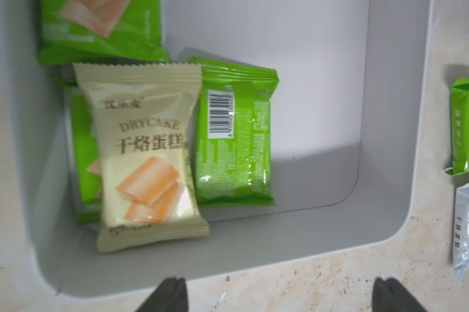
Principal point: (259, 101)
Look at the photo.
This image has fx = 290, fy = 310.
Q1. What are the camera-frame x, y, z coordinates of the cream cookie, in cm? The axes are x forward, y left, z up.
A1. (13.9, 5.8, -1.9)

